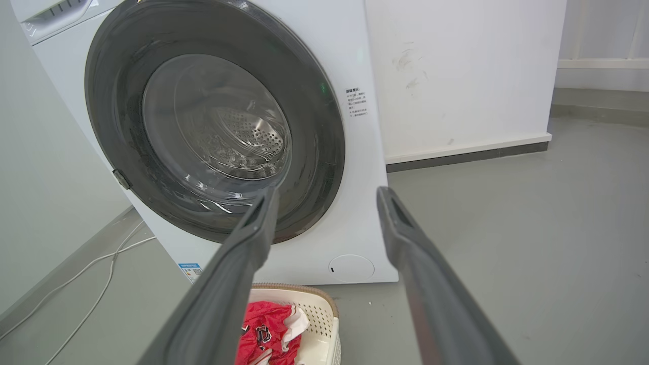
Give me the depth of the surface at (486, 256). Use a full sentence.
The camera is separated from the surface at (486, 256) by 0.672 meters.

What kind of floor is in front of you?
A smooth grey floor

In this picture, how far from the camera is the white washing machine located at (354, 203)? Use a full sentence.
The distance between the camera and the white washing machine located at (354, 203) comes out to 0.518 meters.

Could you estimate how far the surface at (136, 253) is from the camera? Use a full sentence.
The surface at (136, 253) sits 1.074 meters from the camera.

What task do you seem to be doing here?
Doing the laundry

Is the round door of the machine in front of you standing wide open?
No, the round door is closed.

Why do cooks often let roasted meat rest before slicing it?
Resting lets the juices settle back through the meat, so less runs out when it is cut.

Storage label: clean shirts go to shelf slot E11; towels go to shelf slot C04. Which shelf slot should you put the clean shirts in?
The clean shirts should go in shelf slot E11.

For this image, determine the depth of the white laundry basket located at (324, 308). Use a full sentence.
From where the picture was taken, the white laundry basket located at (324, 308) is about 0.530 meters away.

